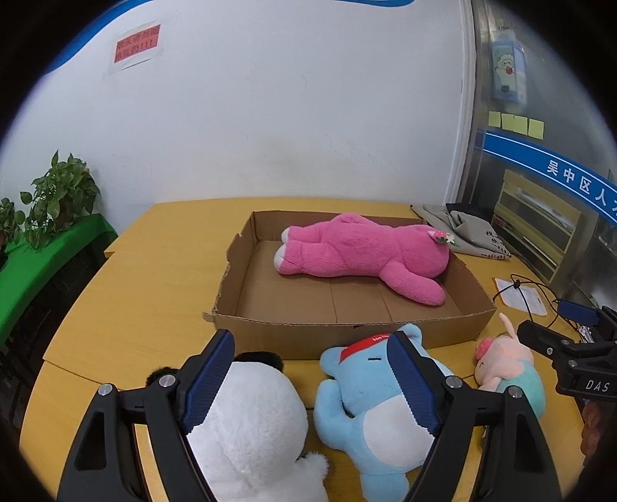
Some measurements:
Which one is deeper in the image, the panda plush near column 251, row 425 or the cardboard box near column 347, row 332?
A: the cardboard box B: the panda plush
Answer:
A
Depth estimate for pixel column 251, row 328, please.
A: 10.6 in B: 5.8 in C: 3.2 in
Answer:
A
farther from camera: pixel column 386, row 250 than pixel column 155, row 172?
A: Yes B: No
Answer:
B
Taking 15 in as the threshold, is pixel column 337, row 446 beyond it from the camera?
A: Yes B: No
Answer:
B
